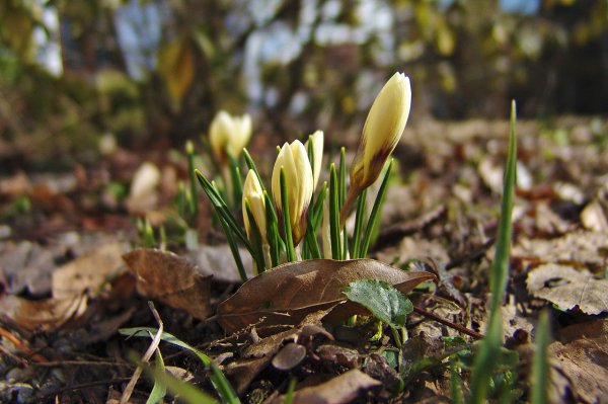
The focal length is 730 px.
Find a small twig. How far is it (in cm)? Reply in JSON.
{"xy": [84, 364], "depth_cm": 23.7}
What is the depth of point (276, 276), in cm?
21.5
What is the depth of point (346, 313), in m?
0.21
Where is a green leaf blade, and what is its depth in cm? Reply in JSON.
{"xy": [381, 301], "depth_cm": 20.7}
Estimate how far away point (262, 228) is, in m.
0.22
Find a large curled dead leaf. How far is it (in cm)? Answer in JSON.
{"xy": [308, 292], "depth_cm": 21.5}
